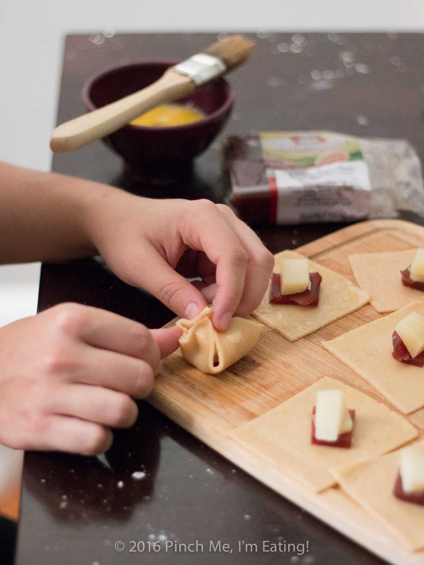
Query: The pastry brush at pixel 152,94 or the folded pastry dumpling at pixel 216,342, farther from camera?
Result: The pastry brush.
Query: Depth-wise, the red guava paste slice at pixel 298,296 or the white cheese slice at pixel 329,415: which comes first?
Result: The white cheese slice.
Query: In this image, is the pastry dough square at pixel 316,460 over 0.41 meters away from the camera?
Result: Yes.
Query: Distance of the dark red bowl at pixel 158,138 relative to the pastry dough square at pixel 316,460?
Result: 0.284 meters.
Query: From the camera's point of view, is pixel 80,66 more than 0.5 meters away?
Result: Yes.
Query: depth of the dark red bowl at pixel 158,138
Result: 0.700 meters.
